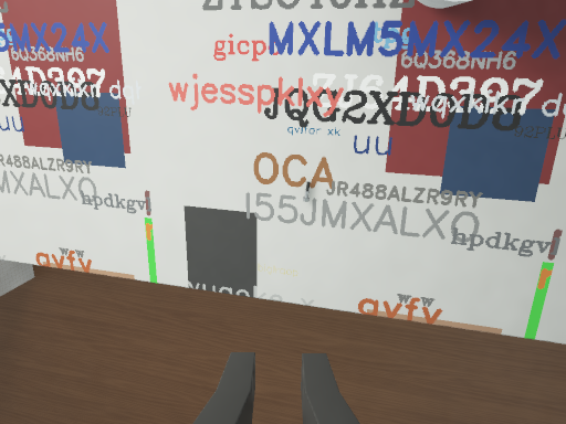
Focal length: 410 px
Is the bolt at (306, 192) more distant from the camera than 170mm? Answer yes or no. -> yes
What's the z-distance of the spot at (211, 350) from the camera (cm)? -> 144.0cm
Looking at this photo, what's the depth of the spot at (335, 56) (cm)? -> 31.0cm
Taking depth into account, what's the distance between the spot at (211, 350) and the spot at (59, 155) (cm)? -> 117.4cm
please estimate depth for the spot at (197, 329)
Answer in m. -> 1.427m
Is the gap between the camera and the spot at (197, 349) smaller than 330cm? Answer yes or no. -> yes
